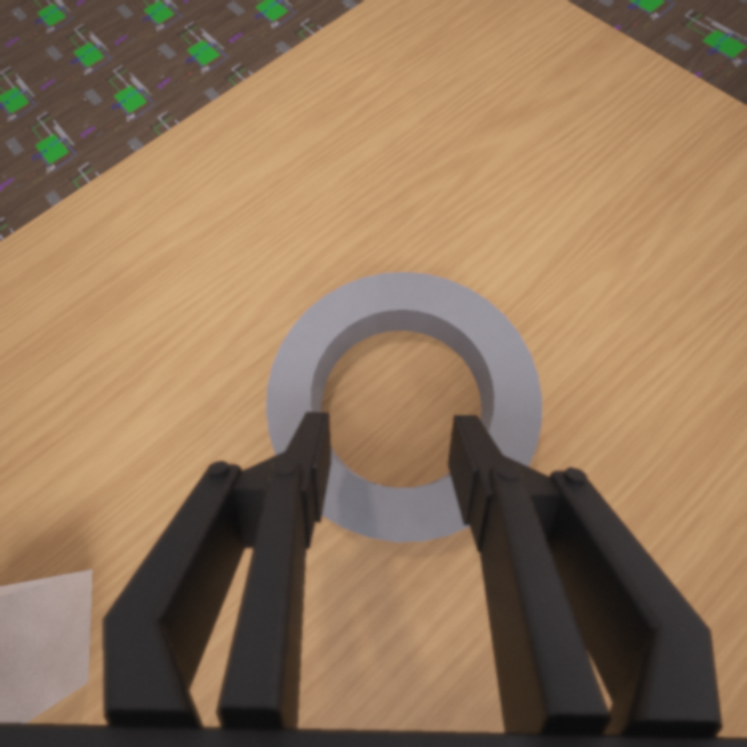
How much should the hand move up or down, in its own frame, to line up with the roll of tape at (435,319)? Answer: up: 1.9 centimetres
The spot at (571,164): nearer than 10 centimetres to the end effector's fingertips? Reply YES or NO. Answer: NO
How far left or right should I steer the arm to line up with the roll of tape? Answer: right: 2.2 centimetres
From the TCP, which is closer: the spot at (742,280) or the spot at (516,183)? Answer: the spot at (516,183)
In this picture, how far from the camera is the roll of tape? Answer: approx. 16.4 centimetres
